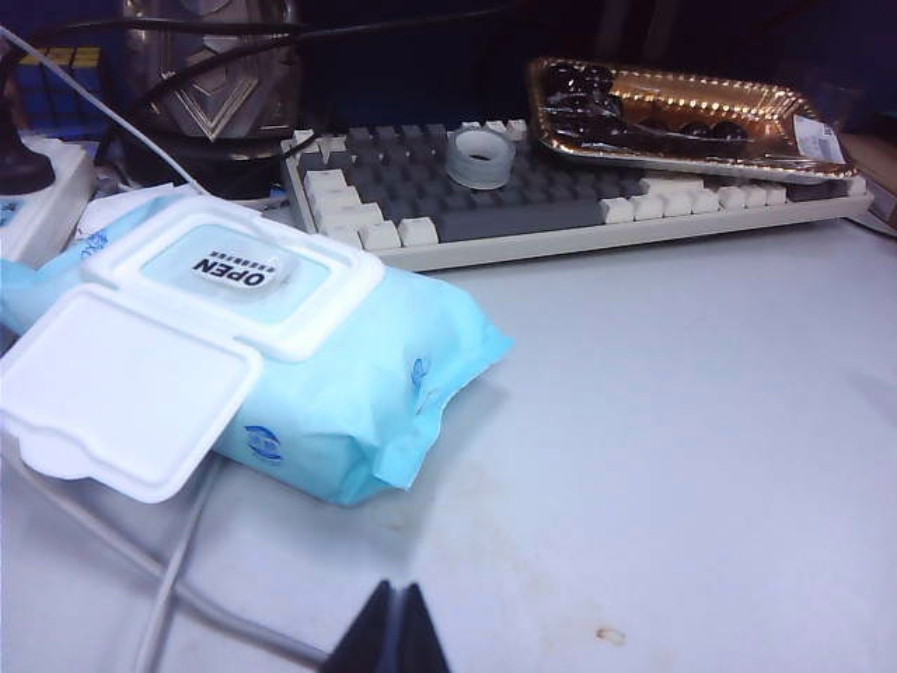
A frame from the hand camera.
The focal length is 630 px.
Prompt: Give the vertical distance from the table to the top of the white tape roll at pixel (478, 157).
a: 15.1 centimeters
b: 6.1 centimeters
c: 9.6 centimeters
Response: b

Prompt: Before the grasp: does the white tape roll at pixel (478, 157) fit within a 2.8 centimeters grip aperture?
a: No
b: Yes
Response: a

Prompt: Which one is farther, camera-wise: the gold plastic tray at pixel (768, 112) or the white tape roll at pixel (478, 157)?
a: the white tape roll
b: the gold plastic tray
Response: b

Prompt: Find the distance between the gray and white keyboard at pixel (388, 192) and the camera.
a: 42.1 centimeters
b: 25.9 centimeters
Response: a

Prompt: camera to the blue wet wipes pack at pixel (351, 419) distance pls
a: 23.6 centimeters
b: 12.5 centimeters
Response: a

